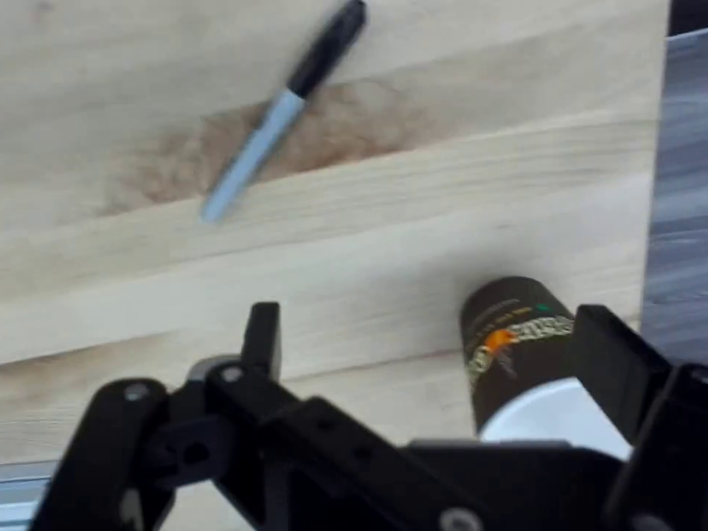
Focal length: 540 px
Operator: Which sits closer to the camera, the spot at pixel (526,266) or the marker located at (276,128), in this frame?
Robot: marker located at (276,128)
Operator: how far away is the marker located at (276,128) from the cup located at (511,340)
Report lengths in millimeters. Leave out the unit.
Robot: 162
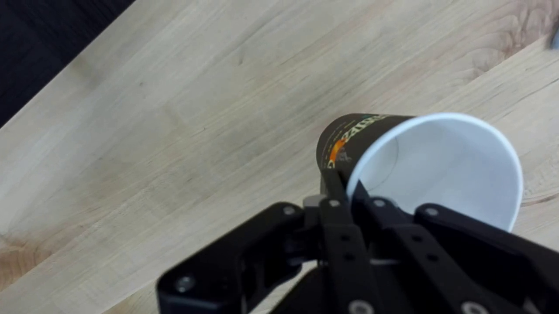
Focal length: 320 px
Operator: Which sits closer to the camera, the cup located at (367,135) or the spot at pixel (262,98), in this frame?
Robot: cup located at (367,135)
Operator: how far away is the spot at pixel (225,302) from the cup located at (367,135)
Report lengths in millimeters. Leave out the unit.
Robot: 103
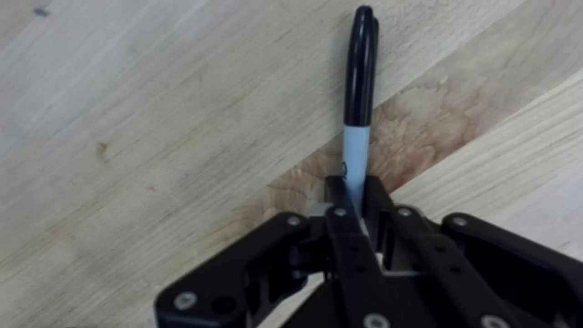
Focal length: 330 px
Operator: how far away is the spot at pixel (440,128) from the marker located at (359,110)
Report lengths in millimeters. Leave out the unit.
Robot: 48
